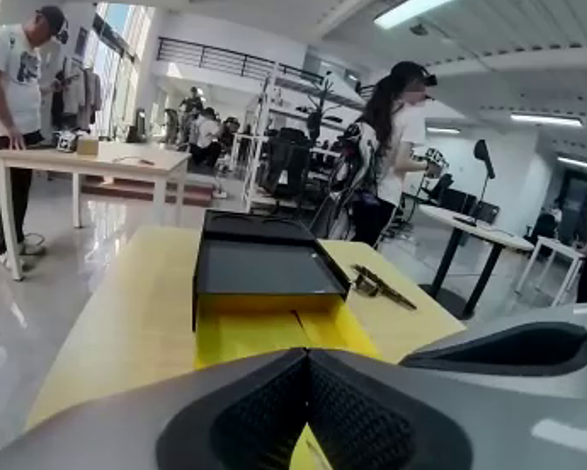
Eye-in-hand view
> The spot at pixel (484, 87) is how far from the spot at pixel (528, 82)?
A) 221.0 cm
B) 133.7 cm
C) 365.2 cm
C) 365.2 cm
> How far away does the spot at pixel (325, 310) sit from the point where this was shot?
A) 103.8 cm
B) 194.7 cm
B) 194.7 cm
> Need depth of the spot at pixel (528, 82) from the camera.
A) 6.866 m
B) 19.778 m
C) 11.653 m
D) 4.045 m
C) 11.653 m
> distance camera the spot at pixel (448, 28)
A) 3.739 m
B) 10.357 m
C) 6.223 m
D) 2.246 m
B) 10.357 m
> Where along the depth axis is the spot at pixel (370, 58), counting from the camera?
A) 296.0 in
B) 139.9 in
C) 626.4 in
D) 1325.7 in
C) 626.4 in
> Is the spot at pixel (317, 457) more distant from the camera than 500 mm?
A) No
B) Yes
B) Yes
